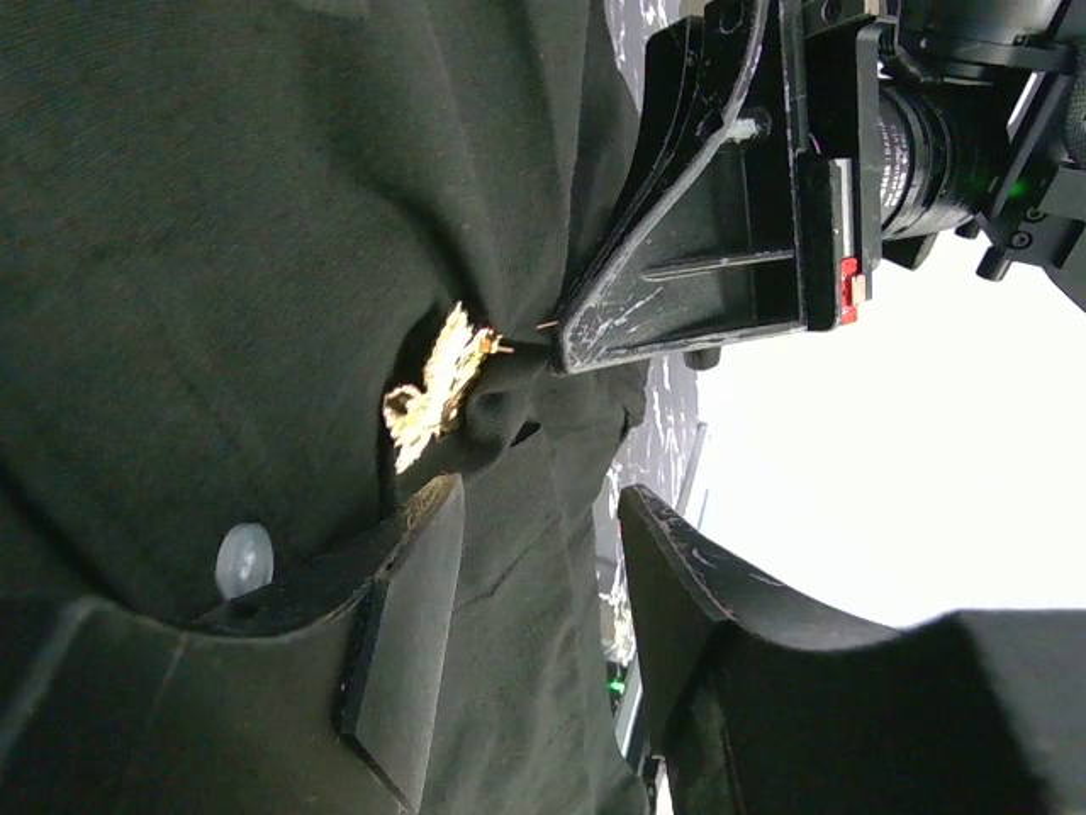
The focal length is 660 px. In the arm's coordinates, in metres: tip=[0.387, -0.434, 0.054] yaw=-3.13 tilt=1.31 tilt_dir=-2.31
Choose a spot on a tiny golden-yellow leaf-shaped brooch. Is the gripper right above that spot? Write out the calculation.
Tiny golden-yellow leaf-shaped brooch: pixel (419, 415)
Where the gripper would land: (427, 488)
Error right in the image: about -0.004 m
Error up in the image: about 0.018 m
Image right, in the arm's axes = (cos(yaw), sin(yaw)) = (cos(-3.13), sin(-3.13)) = (-1.000, -0.012)
Image up, in the arm's axes = (-sin(yaw), cos(yaw)) = (0.012, -1.000)
Move = error right * image right + error up * image up = -0.004 * (-1.000, -0.012) + 0.018 * (0.012, -1.000) = (0.004, -0.018) m
New position = tip + move = (0.387, -0.434) + (0.004, -0.018) = (0.391, -0.452) m
Distance to move = sqrt(0.004^2 + (-0.018)^2) = 0.018 m
Lined up (within 0.02 m)? 0.018 < 0.02, so yes
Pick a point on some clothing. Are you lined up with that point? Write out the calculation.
Clothing: pixel (258, 194)
Where the gripper would land: (427, 488)
Error right in the image: about -0.056 m
Error up in the image: about 0.057 m
Image right, in the arm's axes = (cos(yaw), sin(yaw)) = (cos(-3.13), sin(-3.13)) = (-1.000, -0.012)
Image up, in the arm's axes = (-sin(yaw), cos(yaw)) = (0.012, -1.000)
Move = error right * image right + error up * image up = -0.056 * (-1.000, -0.012) + 0.057 * (0.012, -1.000) = (0.057, -0.056) m
New position = tip + move = (0.387, -0.434) + (0.057, -0.056) = (0.444, -0.490) m
Distance to move = sqrt(0.057^2 + (-0.056)^2) = 0.080 m
Lined up (within 0.02 m)? 0.080 >= 0.02, so no
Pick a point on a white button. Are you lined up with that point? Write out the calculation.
White button: pixel (246, 559)
Where the gripper would land: (427, 488)
Error right in the image: about -0.057 m
Error up in the image: about -0.001 m
Image right, in the arm's axes = (cos(yaw), sin(yaw)) = (cos(-3.13), sin(-3.13)) = (-1.000, -0.012)
Image up, in the arm's axes = (-sin(yaw), cos(yaw)) = (0.012, -1.000)
Move = error right * image right + error up * image up = -0.057 * (-1.000, -0.012) + (-0.001) * (0.012, -1.000) = (0.057, 0.002) m
New position = tip + move = (0.387, -0.434) + (0.057, 0.002) = (0.444, -0.432) m
Distance to move = sqrt(0.057^2 + 0.002^2) = 0.057 m
Lined up (within 0.02 m)? 0.057 >= 0.02, so no
